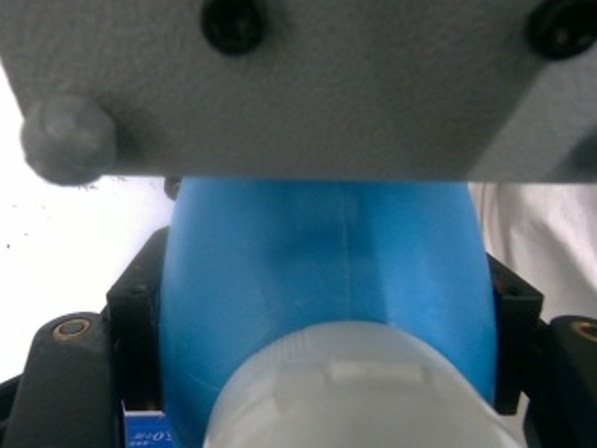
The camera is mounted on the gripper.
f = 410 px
In this picture, how far from the camera is the spot at 515,294?
[A] 0.804m
[B] 0.178m
[C] 0.084m
[D] 0.379m
[C] 0.084m
In this picture, how far from the camera is the spot at 398,238?
[A] 0.103m
[B] 0.072m
[B] 0.072m
In this picture, how far from the camera is the spot at 586,170?
[A] 0.016m
[B] 0.009m
[C] 0.050m
[D] 0.029m
[C] 0.050m
In this picture, how far from the camera is the spot at 495,103?
[A] 0.090m
[B] 0.044m
[B] 0.044m
In this picture, how far from the camera is the spot at 527,107?
[A] 0.045m
[B] 0.012m
[C] 0.023m
[A] 0.045m
In this picture, how far from the camera is the spot at 301,221?
[A] 0.139m
[B] 0.018m
[C] 0.035m
[D] 0.070m
[D] 0.070m
